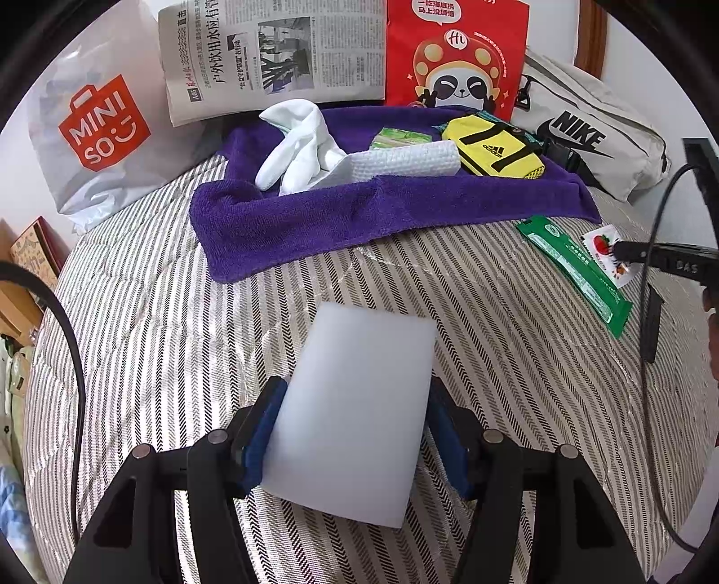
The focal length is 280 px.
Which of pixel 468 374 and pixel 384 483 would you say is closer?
pixel 384 483

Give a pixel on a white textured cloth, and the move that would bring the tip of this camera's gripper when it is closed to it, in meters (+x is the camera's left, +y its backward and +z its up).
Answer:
(405, 162), offset (-0.032, -0.022, 0.128)

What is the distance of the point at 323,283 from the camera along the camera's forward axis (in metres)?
0.159

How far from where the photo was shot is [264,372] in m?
0.128

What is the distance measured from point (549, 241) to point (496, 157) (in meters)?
0.097

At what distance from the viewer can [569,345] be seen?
0.134 meters

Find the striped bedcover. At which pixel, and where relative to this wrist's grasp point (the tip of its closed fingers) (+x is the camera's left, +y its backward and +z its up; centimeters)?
[180, 337], offset (10.2, -0.8, 1.9)

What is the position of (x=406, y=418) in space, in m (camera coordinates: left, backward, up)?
(-0.018, -0.091, -0.038)

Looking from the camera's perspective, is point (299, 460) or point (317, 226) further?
point (317, 226)

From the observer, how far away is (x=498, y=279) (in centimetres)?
16.3

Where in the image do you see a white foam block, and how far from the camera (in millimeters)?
(360, 413), 93 millimeters

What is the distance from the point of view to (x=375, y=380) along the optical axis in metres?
0.099

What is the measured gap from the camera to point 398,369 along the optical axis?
0.102 meters

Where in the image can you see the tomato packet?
(602, 243)

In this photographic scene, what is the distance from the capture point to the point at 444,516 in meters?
0.089

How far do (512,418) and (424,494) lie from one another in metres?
0.057

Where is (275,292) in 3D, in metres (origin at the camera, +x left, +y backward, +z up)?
(0.046, -0.156, 0.011)

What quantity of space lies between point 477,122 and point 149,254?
13.60 inches

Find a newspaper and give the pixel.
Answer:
(270, 50)

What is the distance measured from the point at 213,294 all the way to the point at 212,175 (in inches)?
7.10

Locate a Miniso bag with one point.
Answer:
[99,130]

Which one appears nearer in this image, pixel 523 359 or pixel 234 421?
pixel 234 421

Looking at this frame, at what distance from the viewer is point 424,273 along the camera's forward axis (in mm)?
164
